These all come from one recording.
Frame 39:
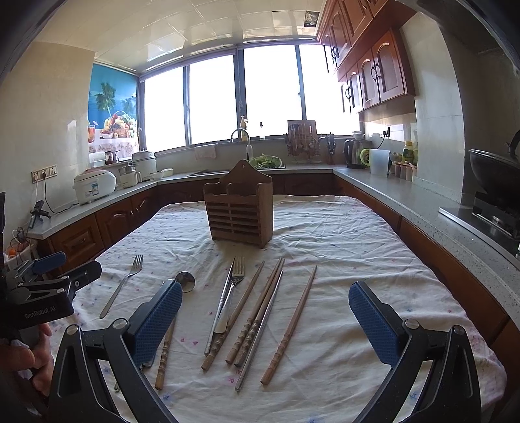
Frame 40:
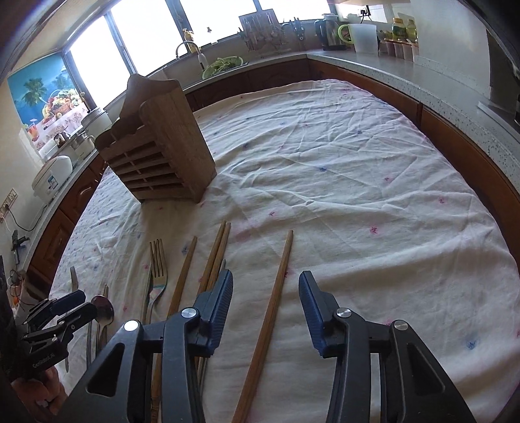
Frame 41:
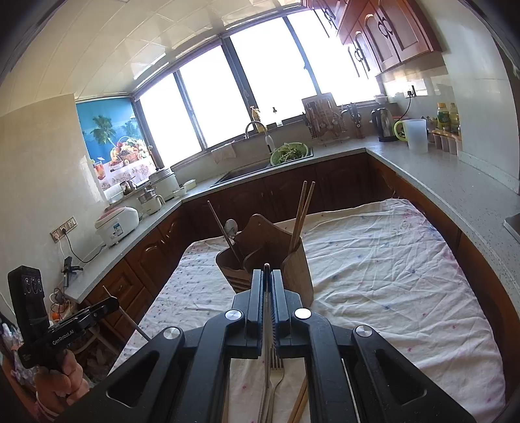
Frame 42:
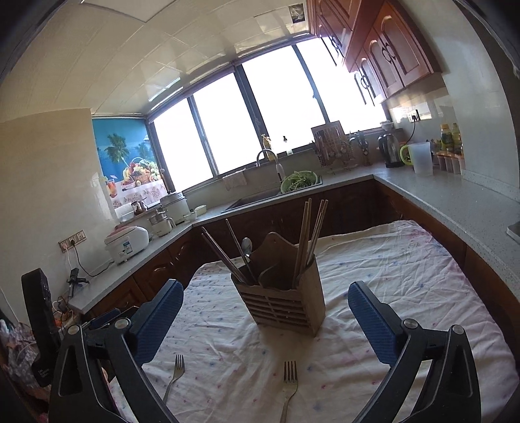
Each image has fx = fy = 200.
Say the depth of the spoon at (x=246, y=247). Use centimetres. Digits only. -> 39.6
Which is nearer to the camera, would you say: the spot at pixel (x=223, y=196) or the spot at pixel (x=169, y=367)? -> spot at pixel (x=169, y=367)
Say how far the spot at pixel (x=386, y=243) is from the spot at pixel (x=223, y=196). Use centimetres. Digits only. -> 176.1
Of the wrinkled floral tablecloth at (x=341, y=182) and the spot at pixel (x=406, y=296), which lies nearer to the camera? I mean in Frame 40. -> spot at pixel (x=406, y=296)
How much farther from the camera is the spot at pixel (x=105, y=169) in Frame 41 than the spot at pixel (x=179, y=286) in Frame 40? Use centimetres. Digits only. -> 127.9
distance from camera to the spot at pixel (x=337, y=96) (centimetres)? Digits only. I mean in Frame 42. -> 158.9
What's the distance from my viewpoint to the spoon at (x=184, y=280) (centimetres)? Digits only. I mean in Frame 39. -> 30.4
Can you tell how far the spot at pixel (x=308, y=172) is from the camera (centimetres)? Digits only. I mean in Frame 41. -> 123.8
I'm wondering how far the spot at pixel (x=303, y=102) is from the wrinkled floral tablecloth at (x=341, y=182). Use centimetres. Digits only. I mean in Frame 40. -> 26.4
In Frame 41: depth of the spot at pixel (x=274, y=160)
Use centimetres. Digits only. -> 149.9
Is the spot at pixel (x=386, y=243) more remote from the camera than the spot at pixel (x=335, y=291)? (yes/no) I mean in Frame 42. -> yes
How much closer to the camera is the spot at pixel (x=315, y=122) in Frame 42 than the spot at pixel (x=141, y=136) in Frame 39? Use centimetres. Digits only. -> 29.6
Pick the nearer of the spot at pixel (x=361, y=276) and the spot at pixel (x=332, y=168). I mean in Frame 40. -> spot at pixel (x=361, y=276)
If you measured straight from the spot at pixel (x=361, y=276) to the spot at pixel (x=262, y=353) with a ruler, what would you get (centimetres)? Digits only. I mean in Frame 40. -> 8.9
